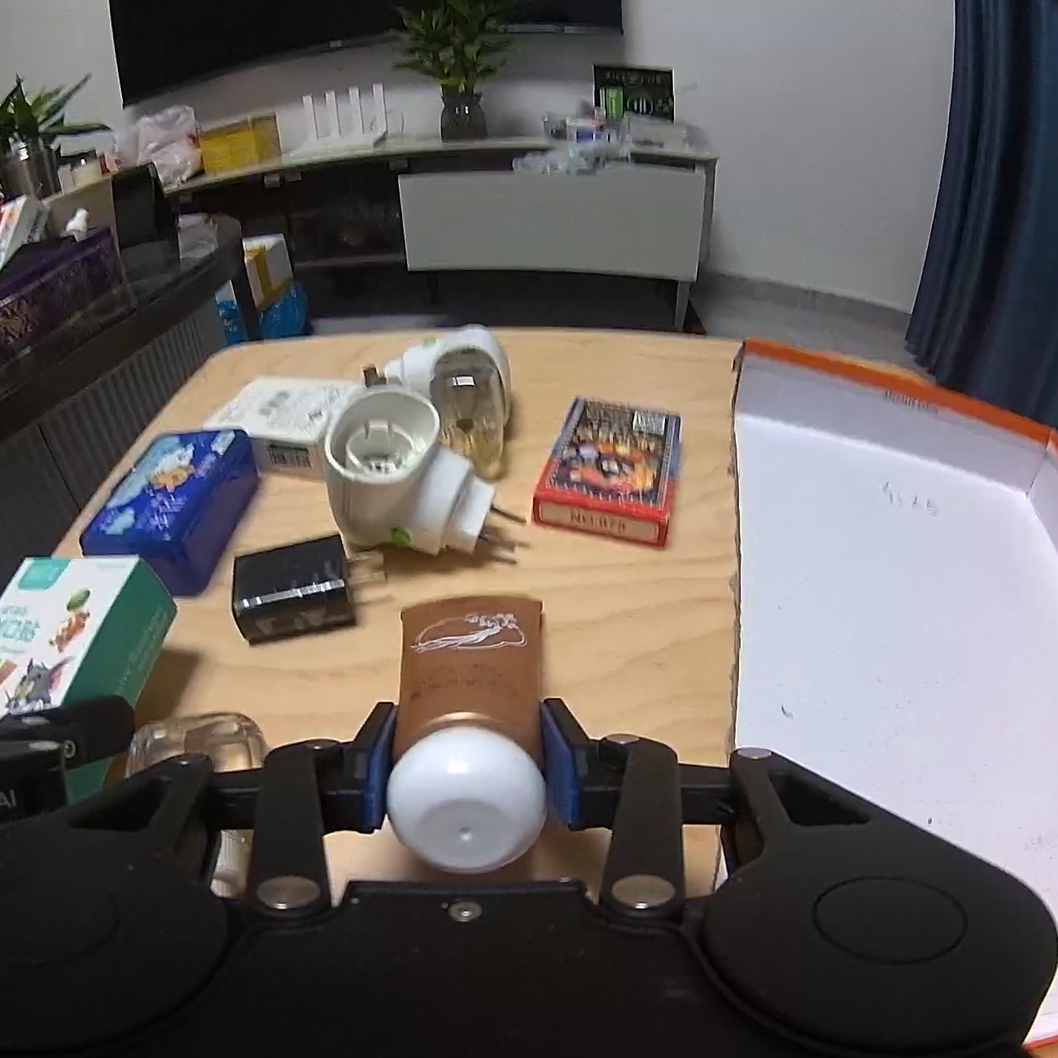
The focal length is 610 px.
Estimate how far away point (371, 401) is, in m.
0.233
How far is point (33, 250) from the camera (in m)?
0.366
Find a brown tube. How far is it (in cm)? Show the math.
Position in the image: (472, 655)
Endpoints: (400, 676), (539, 680)
Size in the image = sqrt((539 - 400)**2 + (680 - 676)**2) = 139 px
Actual size ~ 3.2 cm
Depth = focal length * actual size / size in the image = 610 * 3.2 / 139 = 14.0 cm
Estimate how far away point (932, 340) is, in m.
1.140
